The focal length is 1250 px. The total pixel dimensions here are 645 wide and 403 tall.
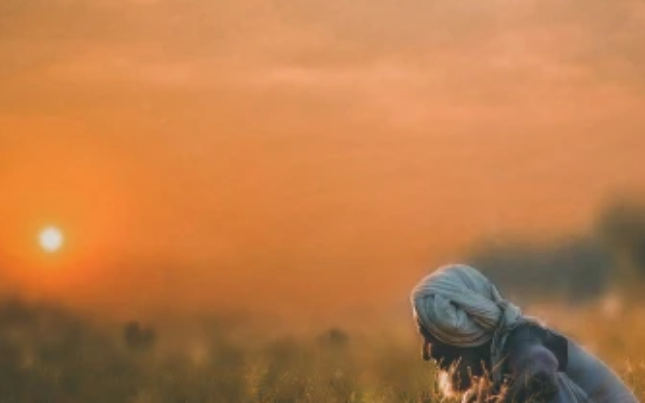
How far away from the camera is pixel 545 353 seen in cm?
542

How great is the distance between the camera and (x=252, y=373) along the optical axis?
7.06 m

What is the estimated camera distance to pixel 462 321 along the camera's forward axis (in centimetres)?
550

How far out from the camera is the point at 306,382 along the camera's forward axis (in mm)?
7105

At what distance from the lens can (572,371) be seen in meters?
5.74

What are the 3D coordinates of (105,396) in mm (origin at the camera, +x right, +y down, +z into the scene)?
(-1234, 1122, 7262)

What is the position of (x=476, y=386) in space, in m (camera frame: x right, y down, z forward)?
(0.71, 0.86, 5.67)

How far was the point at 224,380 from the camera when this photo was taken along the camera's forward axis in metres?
7.47

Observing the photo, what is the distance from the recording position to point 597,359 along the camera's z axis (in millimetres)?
5831

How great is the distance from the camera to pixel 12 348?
29.9 ft

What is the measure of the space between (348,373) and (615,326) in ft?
10.3

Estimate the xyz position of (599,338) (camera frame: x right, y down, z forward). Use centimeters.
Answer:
(217, 107, 957)

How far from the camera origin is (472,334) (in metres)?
5.56
